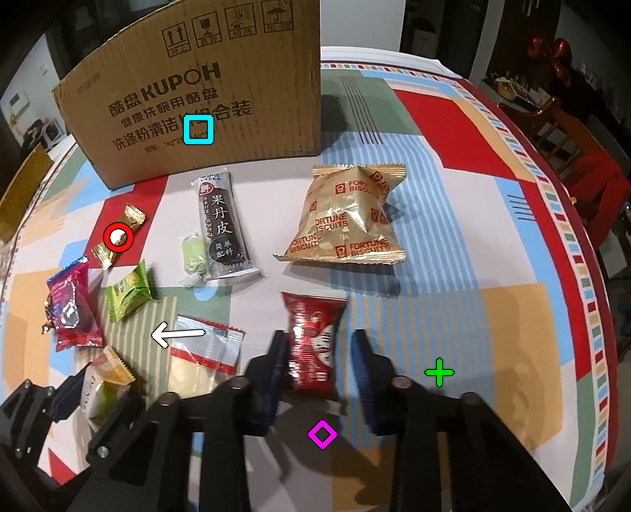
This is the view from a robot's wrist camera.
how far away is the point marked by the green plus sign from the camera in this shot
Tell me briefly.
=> About 11.7 centimetres from the camera.
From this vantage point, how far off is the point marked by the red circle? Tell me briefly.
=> About 15.1 centimetres from the camera.
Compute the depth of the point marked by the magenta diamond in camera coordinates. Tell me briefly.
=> 10.6 centimetres, roughly.
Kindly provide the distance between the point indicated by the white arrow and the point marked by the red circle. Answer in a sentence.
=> My estimate is 9.6 centimetres.
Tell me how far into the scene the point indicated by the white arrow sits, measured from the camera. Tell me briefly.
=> Looks like 12.8 centimetres.
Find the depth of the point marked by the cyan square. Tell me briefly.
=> Close to 14.6 centimetres.
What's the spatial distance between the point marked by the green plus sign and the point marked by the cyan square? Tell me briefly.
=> roughly 23.1 centimetres
